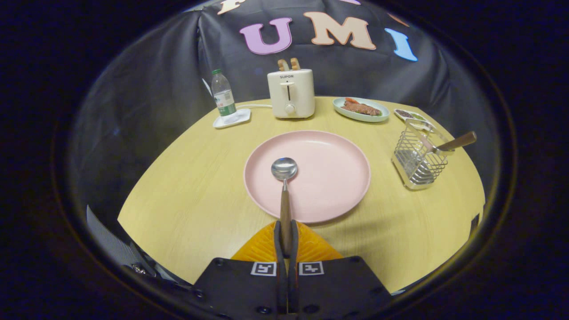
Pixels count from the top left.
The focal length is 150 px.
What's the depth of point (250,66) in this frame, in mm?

625

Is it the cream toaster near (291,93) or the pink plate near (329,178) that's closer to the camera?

pink plate

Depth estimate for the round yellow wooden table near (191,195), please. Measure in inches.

9.0

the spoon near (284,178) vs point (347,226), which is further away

spoon near (284,178)

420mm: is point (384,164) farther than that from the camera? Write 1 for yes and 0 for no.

0

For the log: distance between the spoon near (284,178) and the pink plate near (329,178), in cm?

7.3

